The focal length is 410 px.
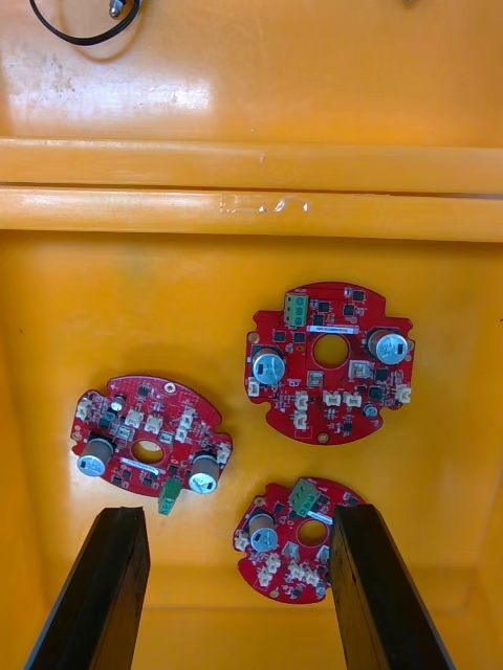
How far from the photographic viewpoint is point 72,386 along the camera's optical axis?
23.8 cm

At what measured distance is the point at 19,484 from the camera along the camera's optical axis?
0.830 feet

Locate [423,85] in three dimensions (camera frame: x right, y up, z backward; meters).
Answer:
(0.086, 0.113, -0.191)

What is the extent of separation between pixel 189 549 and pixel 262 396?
130 millimetres

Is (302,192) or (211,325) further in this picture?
(211,325)

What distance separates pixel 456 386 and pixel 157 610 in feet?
0.842

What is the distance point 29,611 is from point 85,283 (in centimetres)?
22.7

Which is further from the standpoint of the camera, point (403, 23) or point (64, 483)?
point (64, 483)

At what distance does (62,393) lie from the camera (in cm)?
24.0

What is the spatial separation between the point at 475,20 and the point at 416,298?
13.0cm

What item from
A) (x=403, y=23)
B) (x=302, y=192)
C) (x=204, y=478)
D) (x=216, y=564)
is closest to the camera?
(x=302, y=192)

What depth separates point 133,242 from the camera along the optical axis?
0.213 m

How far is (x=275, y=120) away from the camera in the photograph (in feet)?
0.644

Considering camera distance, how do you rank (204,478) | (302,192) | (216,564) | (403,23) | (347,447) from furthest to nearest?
1. (216,564)
2. (347,447)
3. (204,478)
4. (403,23)
5. (302,192)

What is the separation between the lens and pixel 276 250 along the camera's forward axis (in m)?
0.215

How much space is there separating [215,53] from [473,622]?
0.390 metres

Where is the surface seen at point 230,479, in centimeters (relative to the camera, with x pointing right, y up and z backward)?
(-0.7, -9.7, -25.8)

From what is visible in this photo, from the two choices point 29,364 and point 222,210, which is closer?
point 222,210

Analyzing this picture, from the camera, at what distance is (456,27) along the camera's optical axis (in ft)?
0.604

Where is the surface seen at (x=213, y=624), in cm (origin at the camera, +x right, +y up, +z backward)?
(-2.0, -21.1, -28.7)

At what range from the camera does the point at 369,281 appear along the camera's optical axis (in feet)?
0.720

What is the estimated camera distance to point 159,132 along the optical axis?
0.198 meters

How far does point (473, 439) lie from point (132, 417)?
20.4 cm
